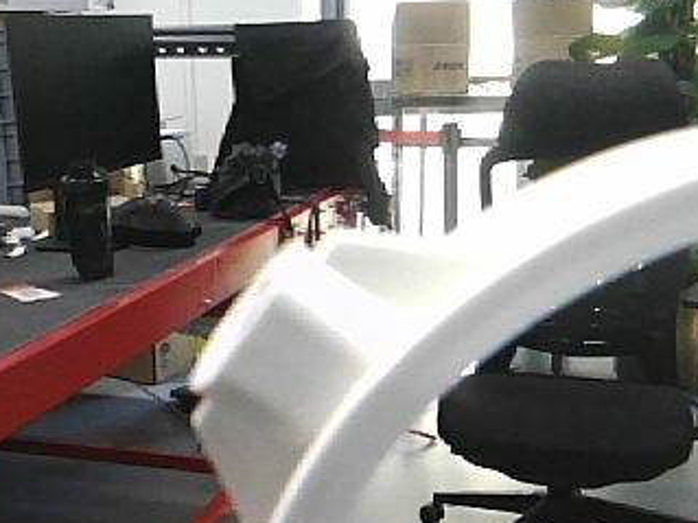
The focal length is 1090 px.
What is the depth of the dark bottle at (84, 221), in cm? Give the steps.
Actual size ≈ 19.9 cm
Edges: (79, 164), (89, 278)
Size in the image = √((89 − 79)² + (278 − 164)²) = 114 px
Depth = focal length × actual size / size in the image = 1090 × 19.9 / 114 = 190.3 cm
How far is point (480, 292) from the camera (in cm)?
8.6
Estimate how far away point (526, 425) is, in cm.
218.4
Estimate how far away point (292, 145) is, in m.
2.85
